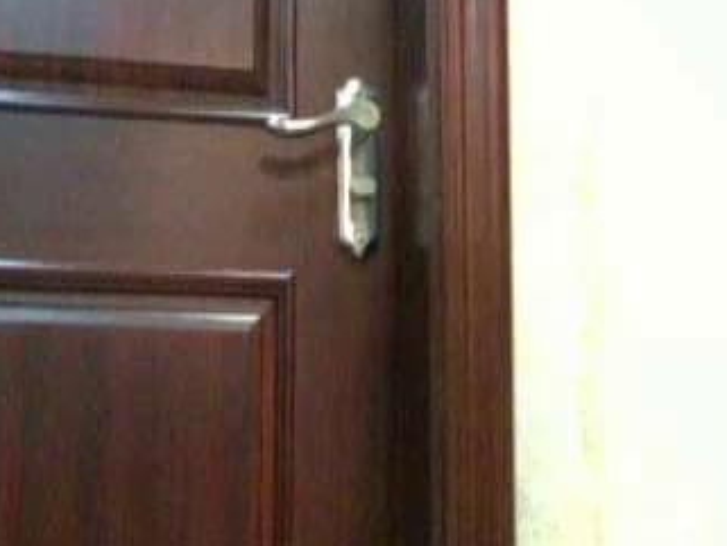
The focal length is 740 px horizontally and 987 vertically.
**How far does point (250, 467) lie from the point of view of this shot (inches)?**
That's 29.9 inches.

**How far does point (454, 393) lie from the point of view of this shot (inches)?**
That's 28.0 inches.

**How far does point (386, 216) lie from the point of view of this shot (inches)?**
That's 32.5 inches.

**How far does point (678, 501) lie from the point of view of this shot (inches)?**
That's 29.5 inches.

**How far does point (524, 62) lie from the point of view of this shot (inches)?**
That's 30.7 inches.

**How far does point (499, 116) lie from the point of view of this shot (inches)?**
That's 29.6 inches.

